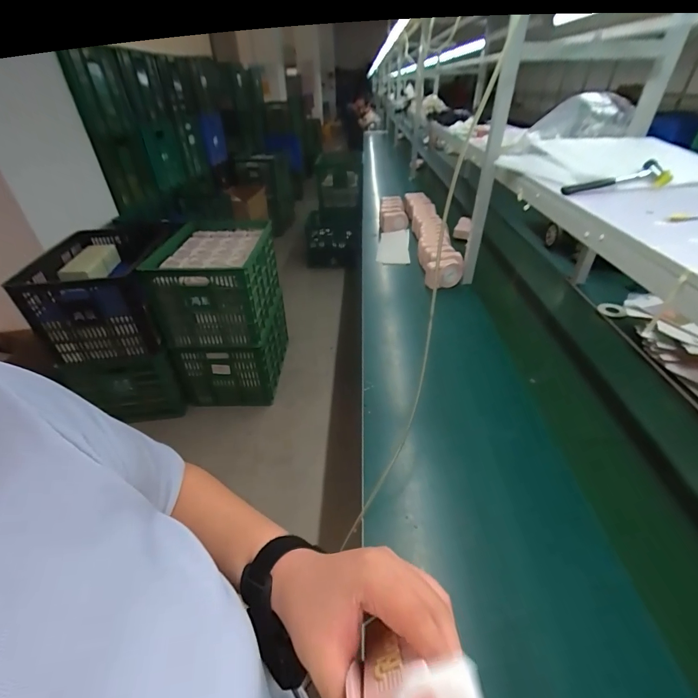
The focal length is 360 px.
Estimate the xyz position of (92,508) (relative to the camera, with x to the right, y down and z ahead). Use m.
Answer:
(-0.146, 0.091, 0.203)

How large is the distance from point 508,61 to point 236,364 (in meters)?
1.490

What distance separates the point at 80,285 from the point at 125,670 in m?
1.607

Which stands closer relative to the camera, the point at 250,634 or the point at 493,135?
the point at 250,634

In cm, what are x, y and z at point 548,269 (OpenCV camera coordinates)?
(96.6, -38.3, 172.0)

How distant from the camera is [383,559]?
0.247 m

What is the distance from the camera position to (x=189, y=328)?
5.214 feet

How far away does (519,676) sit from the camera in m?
0.515

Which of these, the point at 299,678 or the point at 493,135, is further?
the point at 493,135

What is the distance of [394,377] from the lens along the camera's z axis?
101.4cm

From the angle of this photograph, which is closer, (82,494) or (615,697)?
(82,494)

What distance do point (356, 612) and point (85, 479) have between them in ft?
0.609

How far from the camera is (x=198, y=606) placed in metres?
0.213

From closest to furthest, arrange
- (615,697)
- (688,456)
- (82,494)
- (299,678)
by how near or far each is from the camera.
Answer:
(82,494) → (299,678) → (615,697) → (688,456)

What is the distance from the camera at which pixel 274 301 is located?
200.9cm

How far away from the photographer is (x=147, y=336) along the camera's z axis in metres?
1.560

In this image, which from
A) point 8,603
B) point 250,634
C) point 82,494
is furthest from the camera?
point 250,634

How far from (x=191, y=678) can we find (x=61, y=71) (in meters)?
2.639

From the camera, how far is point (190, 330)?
159.5 centimetres

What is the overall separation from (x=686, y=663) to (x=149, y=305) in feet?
5.818

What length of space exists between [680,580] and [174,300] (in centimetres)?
169.8

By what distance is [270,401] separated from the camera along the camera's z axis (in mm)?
1905

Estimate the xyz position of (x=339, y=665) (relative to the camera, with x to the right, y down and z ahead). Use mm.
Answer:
(-6, 195, 219)
